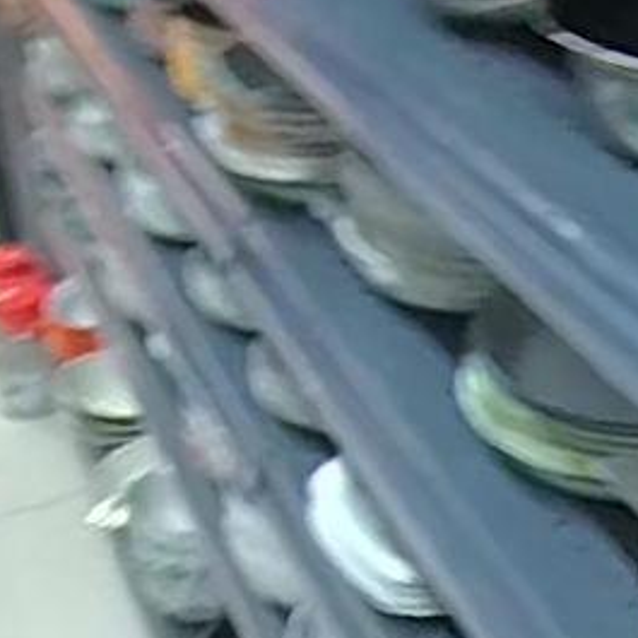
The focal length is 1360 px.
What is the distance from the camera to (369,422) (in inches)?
36.86

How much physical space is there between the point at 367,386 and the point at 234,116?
0.992ft

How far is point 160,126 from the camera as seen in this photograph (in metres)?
1.33

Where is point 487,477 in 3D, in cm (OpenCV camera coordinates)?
(10.1, 9.5, 81.1)

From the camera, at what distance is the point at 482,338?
79.6 cm

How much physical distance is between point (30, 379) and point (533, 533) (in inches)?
61.12

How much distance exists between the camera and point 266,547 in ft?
4.14

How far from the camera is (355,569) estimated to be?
1.02 m

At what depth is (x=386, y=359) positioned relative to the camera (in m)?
0.90

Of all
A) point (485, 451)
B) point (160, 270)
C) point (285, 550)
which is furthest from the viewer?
point (160, 270)

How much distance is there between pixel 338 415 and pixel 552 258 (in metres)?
0.41

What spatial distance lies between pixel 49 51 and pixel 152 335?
0.44m

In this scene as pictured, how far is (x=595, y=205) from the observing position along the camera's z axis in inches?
23.63

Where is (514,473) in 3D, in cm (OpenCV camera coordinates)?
(11.3, 9.0, 78.8)

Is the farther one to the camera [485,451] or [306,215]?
[306,215]

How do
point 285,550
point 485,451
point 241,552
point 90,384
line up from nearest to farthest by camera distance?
1. point 485,451
2. point 285,550
3. point 241,552
4. point 90,384

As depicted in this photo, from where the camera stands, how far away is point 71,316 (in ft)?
6.72

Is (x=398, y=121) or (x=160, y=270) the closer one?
(x=398, y=121)

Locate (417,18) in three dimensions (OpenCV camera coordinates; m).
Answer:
(0.059, -0.180, 0.813)

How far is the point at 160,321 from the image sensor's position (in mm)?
1571

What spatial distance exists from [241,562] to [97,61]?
551mm

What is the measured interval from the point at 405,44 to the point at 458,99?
3.57 inches

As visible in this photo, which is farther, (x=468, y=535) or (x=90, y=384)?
(x=90, y=384)
